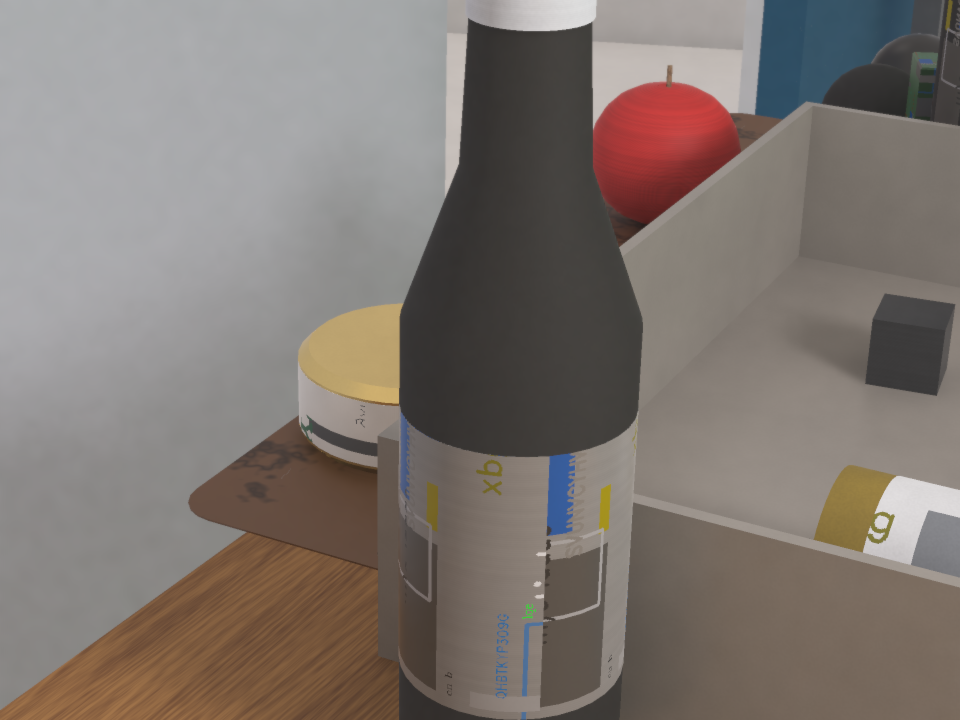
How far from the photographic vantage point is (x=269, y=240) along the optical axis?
1164 millimetres

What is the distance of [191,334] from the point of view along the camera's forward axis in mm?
1114

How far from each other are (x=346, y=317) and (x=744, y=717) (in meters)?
0.262

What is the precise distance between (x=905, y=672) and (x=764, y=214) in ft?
1.165

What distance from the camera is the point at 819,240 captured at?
871 mm

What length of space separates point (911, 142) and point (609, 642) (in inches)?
16.30

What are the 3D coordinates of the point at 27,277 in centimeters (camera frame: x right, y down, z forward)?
(-23.2, -4.2, 97.6)

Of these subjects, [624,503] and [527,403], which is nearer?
[527,403]

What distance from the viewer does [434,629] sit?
481mm

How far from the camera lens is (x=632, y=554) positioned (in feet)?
1.706

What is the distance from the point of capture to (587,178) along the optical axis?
446 millimetres

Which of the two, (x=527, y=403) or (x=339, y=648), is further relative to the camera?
(x=339, y=648)

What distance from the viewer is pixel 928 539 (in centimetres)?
55.1

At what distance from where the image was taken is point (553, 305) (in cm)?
44.1

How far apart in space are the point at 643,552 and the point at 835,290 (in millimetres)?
353

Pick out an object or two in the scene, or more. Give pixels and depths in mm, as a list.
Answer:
- cube [910,344]: 741 mm

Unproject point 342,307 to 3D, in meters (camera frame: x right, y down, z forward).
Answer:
(-0.091, -0.035, 1.258)

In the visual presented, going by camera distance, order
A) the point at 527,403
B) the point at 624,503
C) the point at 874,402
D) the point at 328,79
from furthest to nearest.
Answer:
the point at 328,79 → the point at 874,402 → the point at 624,503 → the point at 527,403
